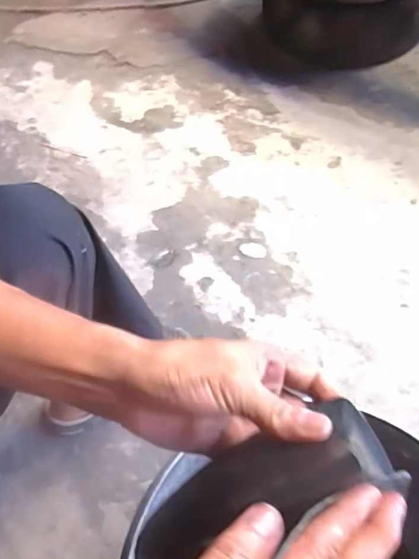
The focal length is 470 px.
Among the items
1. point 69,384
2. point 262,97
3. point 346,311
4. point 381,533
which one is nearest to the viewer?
point 381,533

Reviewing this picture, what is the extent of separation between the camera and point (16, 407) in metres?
0.777

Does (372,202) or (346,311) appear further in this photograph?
(372,202)

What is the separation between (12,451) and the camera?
0.738m

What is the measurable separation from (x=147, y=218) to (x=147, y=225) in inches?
0.69

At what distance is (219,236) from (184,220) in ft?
0.300

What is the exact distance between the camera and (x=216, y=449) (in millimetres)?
317

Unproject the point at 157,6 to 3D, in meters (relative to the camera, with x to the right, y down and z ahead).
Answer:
(-0.189, -0.982, 1.653)

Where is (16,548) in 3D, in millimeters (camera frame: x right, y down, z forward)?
(-273, 379, 657)

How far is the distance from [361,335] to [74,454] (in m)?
0.558

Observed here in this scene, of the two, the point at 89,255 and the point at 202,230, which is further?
the point at 202,230

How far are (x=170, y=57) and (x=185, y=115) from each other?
0.297 metres

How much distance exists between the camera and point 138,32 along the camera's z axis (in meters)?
1.516

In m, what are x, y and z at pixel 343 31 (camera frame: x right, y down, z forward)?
(0.396, -0.738, 1.381)

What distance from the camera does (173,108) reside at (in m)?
1.310

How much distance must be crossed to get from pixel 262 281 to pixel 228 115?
0.582 meters

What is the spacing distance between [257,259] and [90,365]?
73.4 centimetres

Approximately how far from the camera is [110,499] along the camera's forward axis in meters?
0.697

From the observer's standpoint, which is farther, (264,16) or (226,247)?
(264,16)

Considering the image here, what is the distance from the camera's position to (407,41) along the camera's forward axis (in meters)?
1.387

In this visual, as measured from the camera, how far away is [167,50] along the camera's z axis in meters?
1.506

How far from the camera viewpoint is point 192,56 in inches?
58.97

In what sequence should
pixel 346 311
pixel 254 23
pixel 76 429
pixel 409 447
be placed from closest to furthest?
pixel 409 447 < pixel 76 429 < pixel 346 311 < pixel 254 23
